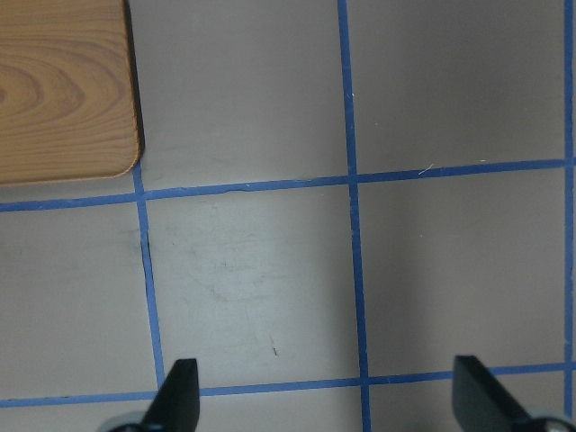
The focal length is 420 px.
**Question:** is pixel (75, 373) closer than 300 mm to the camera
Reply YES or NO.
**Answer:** NO

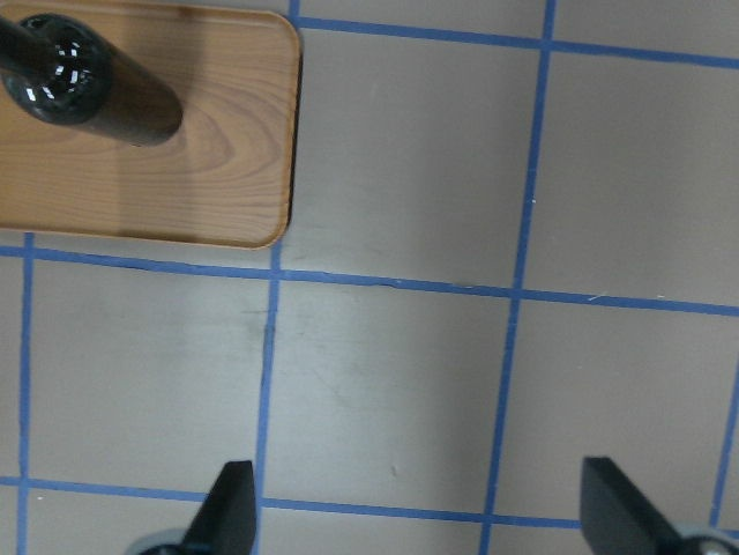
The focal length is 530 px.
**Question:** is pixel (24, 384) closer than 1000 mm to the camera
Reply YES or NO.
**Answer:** YES

